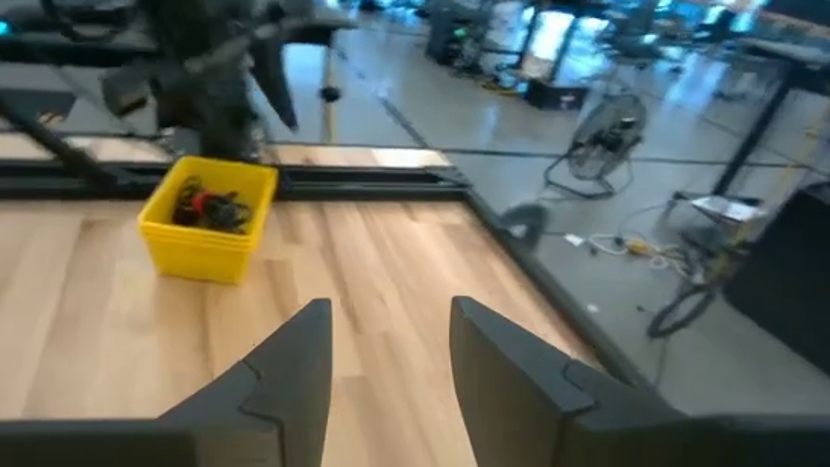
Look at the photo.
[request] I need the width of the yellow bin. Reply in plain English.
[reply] I'd say 12.0 centimetres.
